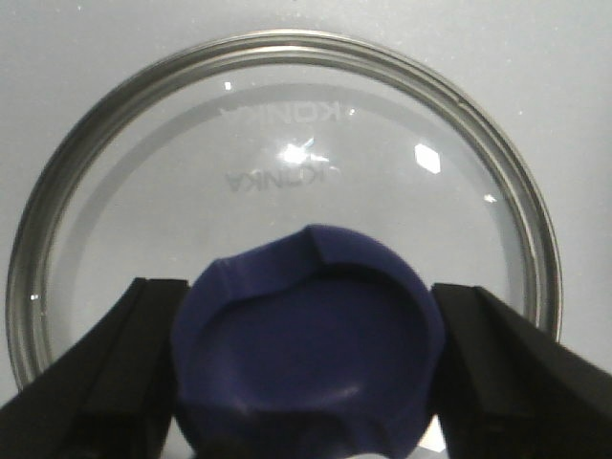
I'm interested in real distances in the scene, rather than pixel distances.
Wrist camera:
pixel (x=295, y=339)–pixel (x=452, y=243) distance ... 3.7 inches
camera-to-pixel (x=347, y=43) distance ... 6.4 inches
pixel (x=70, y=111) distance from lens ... 6.6 inches
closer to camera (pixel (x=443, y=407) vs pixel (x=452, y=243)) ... Pixel (x=443, y=407)
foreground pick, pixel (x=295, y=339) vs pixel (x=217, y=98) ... Pixel (x=295, y=339)
